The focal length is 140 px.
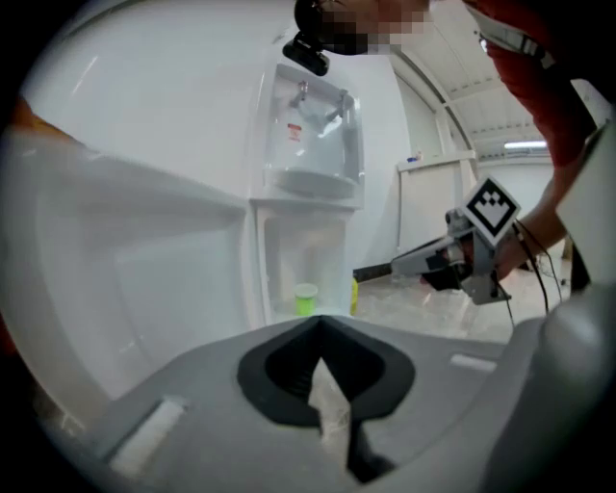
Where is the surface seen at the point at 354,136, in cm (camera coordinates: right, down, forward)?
(10.6, -28.3, 32.0)

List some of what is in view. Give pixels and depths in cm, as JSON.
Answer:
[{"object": "cup", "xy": [304, 298], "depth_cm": 38.7}]

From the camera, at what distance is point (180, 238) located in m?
0.129

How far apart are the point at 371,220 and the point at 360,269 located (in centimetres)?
28.8

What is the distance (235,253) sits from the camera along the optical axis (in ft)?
0.738

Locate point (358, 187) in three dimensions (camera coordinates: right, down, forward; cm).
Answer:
(11.2, -14.5, 34.4)

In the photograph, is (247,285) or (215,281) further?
(247,285)

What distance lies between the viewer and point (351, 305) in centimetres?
49.1

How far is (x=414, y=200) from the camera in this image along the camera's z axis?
79.7 cm

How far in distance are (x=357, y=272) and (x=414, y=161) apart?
2.662 ft

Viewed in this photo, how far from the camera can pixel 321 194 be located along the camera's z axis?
0.967 feet

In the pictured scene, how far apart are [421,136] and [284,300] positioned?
1.581 metres

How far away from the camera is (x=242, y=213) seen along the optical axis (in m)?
0.230

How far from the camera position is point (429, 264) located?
15.2cm

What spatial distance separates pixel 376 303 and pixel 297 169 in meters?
0.572

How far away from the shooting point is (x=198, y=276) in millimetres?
159

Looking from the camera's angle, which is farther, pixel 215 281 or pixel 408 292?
pixel 408 292
